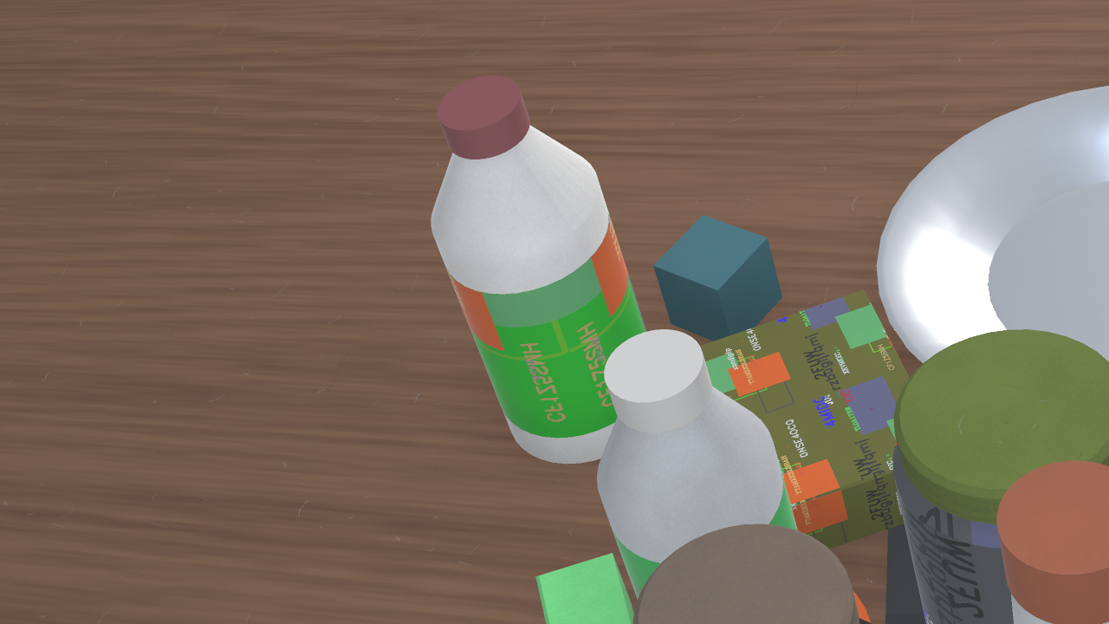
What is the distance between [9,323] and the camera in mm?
946

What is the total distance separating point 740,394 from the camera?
0.750 meters

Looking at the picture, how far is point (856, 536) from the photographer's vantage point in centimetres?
72.2

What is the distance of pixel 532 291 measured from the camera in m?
0.729

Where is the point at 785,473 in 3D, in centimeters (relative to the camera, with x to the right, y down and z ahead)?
(8.0, 5.6, 71.6)

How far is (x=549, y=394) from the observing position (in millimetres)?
764

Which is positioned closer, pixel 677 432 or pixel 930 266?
pixel 677 432

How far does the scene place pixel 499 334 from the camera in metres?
0.749

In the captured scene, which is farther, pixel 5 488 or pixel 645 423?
pixel 5 488

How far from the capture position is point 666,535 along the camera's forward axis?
2.026 ft

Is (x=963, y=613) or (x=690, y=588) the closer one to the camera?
(x=690, y=588)

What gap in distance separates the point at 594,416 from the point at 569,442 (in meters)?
0.016

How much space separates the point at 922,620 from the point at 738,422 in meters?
0.121

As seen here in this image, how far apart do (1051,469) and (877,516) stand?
29.4 centimetres

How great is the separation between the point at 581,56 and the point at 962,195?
0.766ft

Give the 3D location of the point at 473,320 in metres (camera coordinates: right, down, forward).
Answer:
(-0.030, 0.003, 0.755)

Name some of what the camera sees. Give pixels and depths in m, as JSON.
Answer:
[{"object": "bottle", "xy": [680, 454], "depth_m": 0.609}]

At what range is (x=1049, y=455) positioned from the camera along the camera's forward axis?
1.885ft
